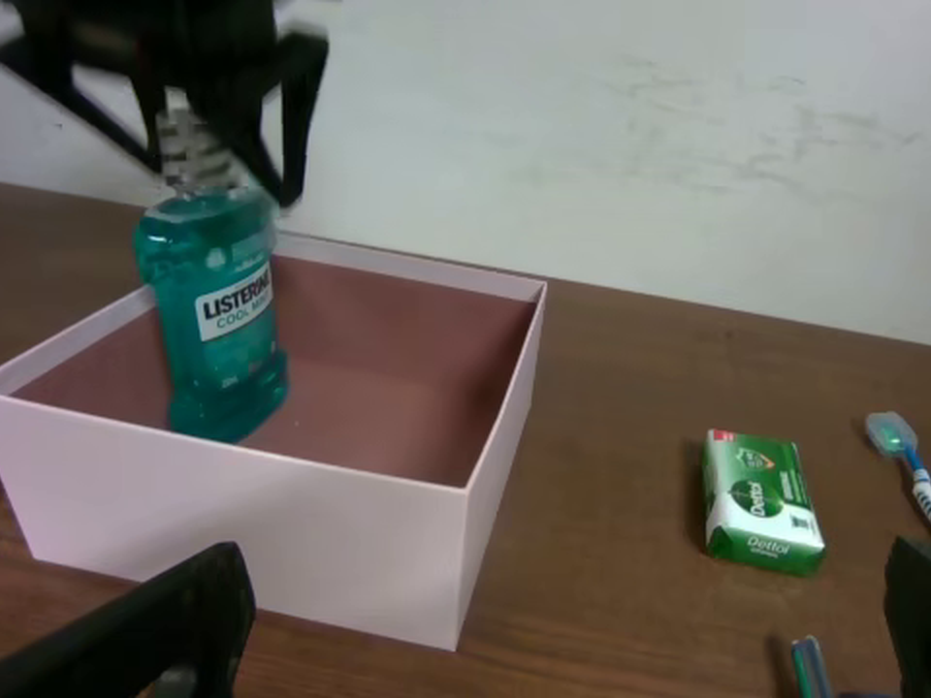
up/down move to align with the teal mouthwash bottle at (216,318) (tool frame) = Down: 4.4 cm
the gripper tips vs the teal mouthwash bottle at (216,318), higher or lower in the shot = Lower
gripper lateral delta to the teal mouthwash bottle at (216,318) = Left: 16.6 cm
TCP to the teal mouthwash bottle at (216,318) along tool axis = 21.2 cm
